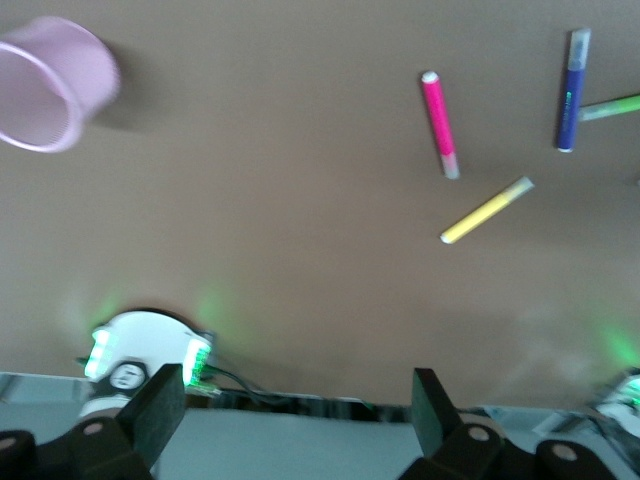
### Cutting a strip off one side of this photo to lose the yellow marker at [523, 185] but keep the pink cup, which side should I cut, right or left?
Right

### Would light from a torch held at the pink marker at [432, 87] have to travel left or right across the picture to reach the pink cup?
Left

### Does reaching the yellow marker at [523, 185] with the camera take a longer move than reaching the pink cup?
Yes

